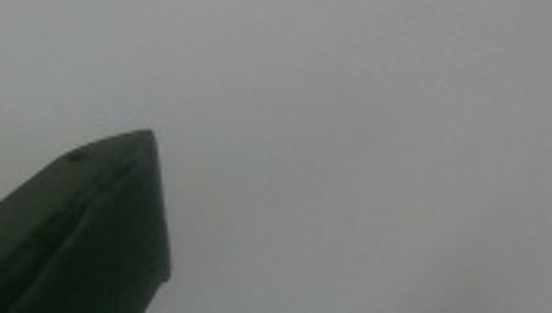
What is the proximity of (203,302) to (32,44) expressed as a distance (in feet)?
0.414

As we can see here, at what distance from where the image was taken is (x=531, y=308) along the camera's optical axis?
0.167 meters

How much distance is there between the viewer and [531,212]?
185mm

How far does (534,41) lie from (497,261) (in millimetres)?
96

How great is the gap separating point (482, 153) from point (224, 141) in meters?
0.080

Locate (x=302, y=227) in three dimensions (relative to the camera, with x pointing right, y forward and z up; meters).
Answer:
(0.008, 0.192, -0.020)

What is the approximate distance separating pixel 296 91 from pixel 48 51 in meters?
0.091

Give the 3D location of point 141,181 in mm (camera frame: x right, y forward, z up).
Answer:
(-17, 91, -3)

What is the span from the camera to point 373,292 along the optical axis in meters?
0.176

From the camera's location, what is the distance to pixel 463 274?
0.176m

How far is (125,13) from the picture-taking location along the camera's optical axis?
0.865ft

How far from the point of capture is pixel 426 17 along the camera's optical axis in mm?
247

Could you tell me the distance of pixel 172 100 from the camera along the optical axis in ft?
0.757

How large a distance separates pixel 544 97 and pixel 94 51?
0.516ft

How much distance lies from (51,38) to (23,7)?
0.024 m

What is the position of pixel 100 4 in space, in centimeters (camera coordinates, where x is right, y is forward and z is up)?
(-6.5, 26.9, 5.8)

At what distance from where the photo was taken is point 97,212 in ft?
0.268

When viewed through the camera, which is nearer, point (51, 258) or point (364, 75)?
point (51, 258)

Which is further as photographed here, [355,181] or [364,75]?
[364,75]

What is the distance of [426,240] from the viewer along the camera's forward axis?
0.184 metres

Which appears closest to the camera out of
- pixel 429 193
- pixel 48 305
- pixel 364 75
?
pixel 48 305

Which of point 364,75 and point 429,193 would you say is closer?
point 429,193

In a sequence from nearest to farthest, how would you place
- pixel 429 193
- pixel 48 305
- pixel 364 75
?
pixel 48 305 → pixel 429 193 → pixel 364 75
